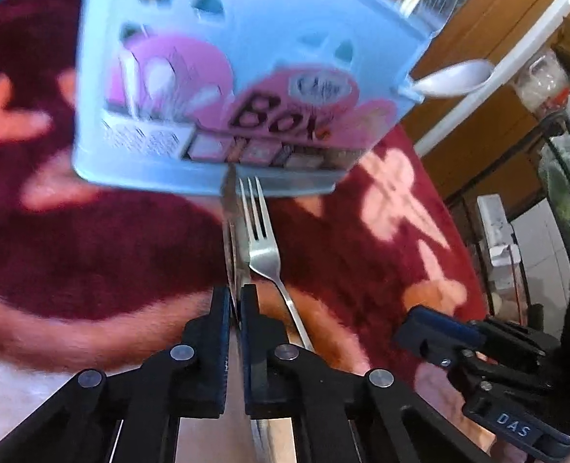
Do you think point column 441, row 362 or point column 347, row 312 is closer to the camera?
point column 441, row 362
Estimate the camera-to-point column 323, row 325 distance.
0.164 meters
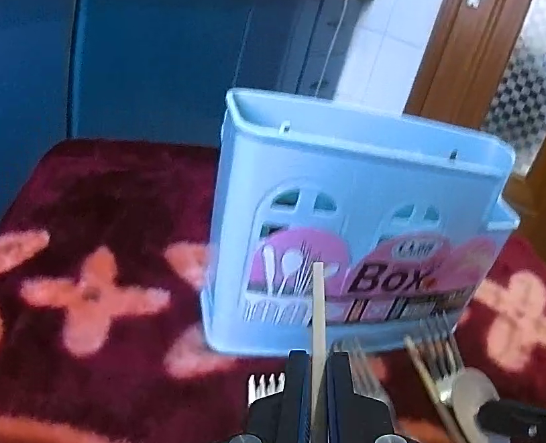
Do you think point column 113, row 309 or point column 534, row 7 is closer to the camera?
point column 113, row 309
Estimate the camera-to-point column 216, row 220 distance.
0.230 meters
